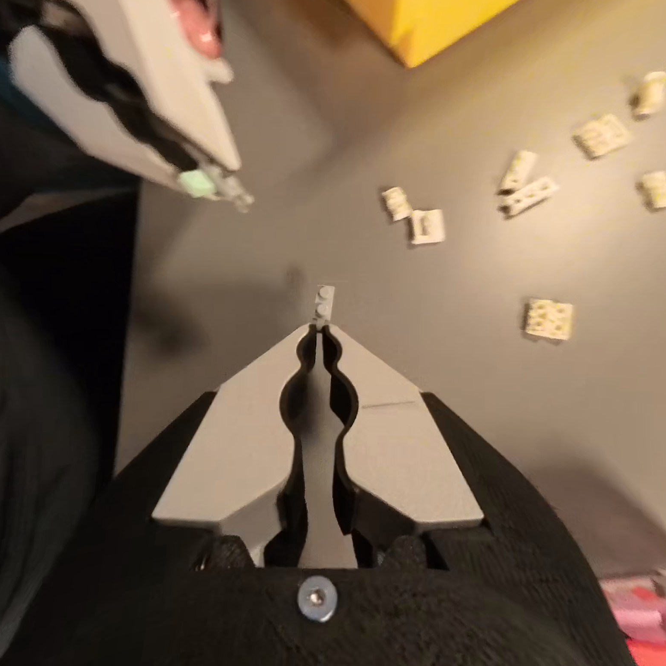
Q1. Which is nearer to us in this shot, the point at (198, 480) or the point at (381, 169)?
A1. In the comparison between the point at (198, 480) and the point at (381, 169), the closer to the camera is the point at (198, 480).

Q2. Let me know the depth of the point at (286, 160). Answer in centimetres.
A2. The estimated depth of the point at (286, 160) from the camera is 20.2 centimetres.

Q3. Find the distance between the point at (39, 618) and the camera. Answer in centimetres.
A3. The camera depth at the point at (39, 618) is 4.7 centimetres.

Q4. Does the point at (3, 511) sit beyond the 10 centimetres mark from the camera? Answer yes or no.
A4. yes

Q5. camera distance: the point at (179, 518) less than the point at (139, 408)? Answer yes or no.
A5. yes

